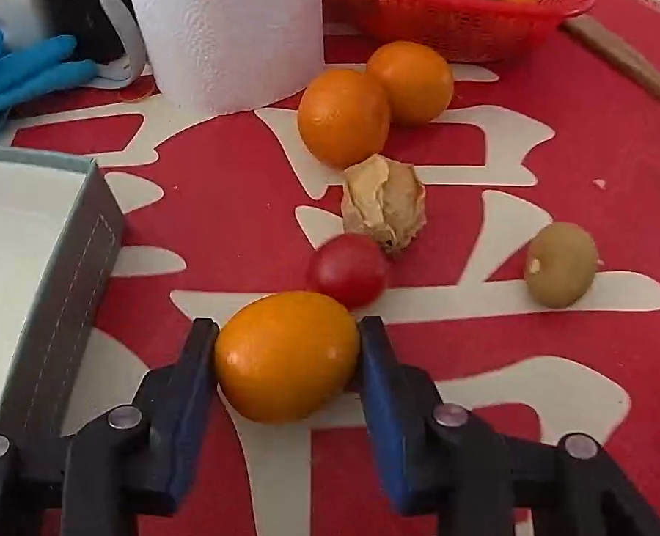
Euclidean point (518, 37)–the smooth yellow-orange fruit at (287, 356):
6.9 inches
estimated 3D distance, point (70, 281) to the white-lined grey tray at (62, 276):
0.2 inches
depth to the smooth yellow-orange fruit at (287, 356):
3.9 inches
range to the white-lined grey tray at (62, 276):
4.3 inches
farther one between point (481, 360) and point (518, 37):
point (518, 37)
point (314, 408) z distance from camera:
4.2 inches
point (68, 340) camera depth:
4.6 inches
